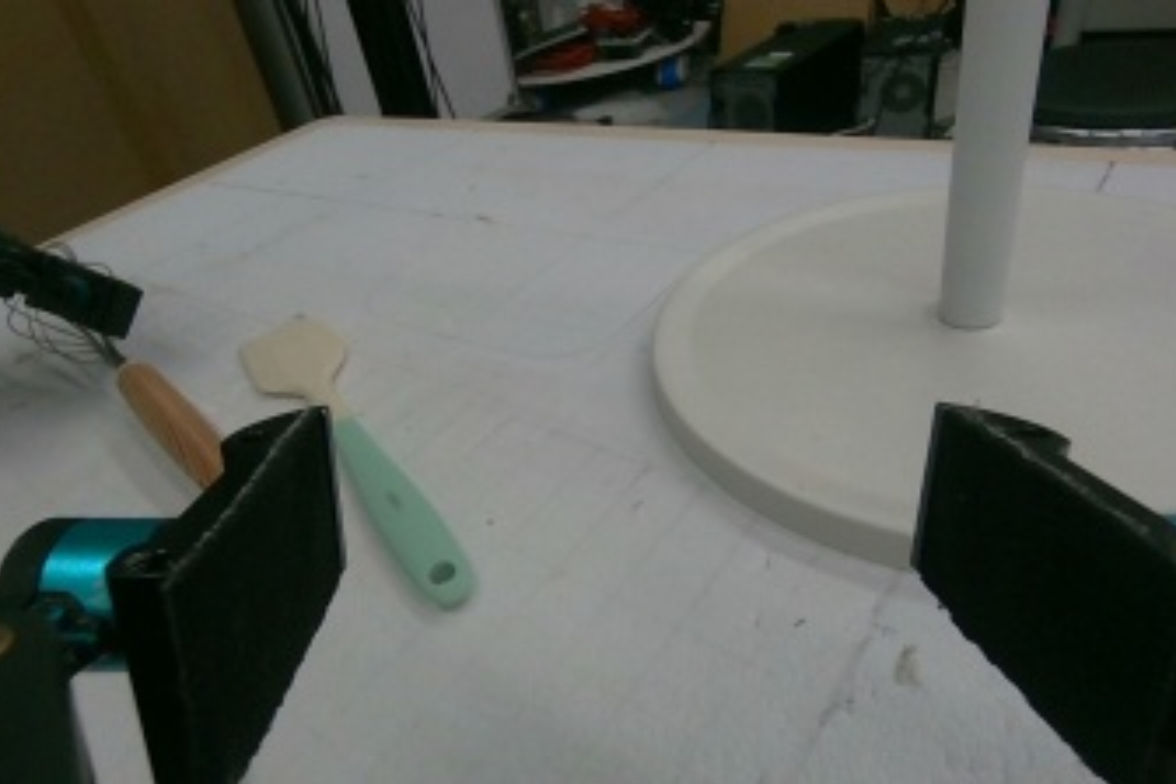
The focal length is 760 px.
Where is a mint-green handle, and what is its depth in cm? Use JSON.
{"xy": [411, 530], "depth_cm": 22.4}
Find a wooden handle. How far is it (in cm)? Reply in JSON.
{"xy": [180, 428], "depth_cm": 28.1}
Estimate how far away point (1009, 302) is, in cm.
24.9
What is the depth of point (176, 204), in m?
0.579
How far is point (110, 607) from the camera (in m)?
0.068
